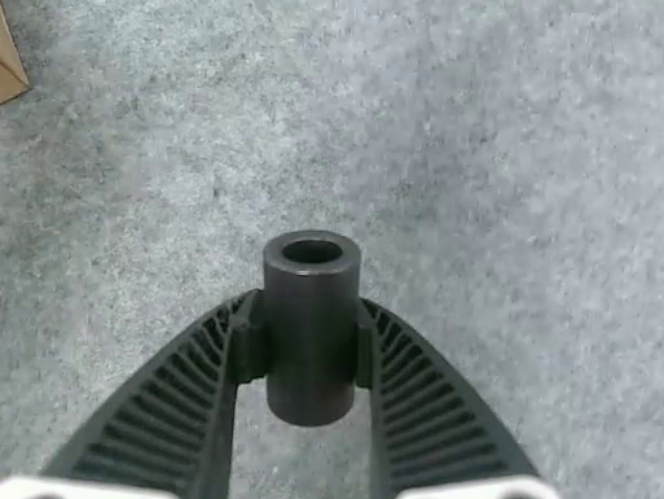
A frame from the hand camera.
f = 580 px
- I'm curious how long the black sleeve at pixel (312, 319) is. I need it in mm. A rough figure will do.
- It's about 42 millimetres long.
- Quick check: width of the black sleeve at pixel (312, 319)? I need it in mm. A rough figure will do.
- I'd put it at 18 millimetres.
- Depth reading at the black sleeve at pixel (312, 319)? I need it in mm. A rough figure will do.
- Roughly 113 millimetres from the viewpoint.
